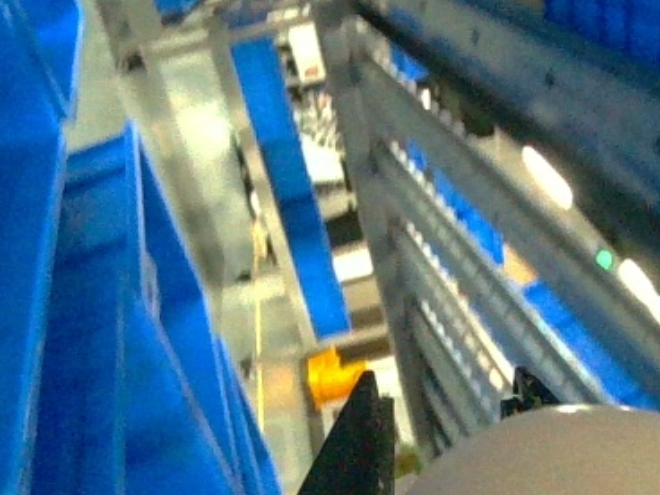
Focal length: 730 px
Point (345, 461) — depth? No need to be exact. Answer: 82 mm
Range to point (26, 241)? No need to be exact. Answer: 484 mm
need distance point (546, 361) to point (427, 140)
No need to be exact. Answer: 256 mm
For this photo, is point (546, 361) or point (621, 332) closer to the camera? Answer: Point (621, 332)
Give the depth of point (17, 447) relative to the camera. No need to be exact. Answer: 327 mm
